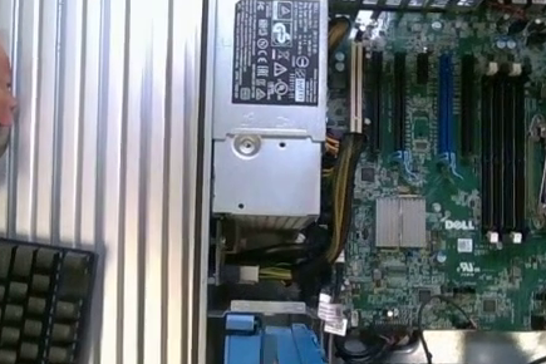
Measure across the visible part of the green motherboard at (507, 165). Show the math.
Actual size ≈ 28.1 cm
Edge pixels: (507, 11), (507, 330)
Apparent size = 330 − 11 = 319 px
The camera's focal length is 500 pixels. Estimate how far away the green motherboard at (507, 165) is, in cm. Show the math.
Distance = focal length × actual size / apparent size = 500 × 28.1 / 319 = 44.0 cm
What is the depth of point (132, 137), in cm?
45.1
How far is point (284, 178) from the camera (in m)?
0.284
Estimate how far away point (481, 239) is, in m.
0.431
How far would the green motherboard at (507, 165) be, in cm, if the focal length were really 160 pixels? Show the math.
Distance = focal length × actual size / apparent size = 160 × 28.1 / 319 = 14.1 cm
